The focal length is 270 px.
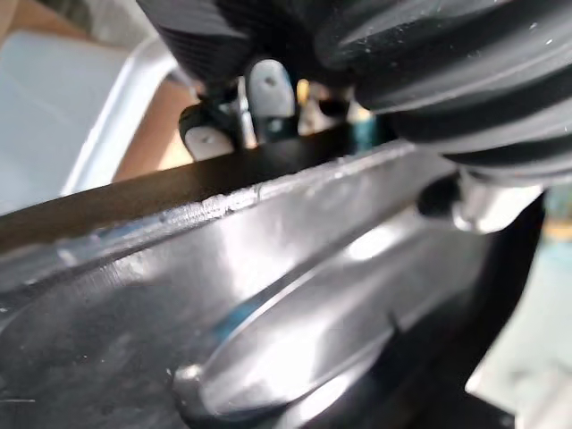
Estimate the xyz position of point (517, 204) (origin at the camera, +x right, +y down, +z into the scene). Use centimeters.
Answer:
(6.9, -0.6, 8.5)

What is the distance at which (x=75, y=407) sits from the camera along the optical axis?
2.65 inches

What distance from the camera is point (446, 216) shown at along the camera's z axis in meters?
0.110

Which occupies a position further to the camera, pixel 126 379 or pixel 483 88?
pixel 126 379

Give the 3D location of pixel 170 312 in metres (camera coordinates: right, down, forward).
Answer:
(-0.033, 0.024, 0.073)

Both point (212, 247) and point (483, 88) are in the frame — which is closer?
point (483, 88)

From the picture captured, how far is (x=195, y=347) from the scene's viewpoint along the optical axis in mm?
83

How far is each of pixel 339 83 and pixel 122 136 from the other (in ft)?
0.964

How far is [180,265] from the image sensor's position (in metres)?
0.069

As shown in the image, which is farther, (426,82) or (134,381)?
(134,381)

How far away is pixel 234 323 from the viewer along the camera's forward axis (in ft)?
0.289

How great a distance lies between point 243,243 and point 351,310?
81 millimetres

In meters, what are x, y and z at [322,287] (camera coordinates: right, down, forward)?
(0.011, 0.026, 0.112)

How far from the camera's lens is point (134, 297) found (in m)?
0.065

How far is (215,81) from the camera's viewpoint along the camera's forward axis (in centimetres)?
7.2

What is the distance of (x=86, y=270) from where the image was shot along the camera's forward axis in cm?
5.5

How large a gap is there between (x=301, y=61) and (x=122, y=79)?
11.16 inches

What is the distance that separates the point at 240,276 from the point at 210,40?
2.44 inches

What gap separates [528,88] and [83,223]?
0.278 ft

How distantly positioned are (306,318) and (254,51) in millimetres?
98

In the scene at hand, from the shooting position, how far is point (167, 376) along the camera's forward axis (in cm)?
8.1
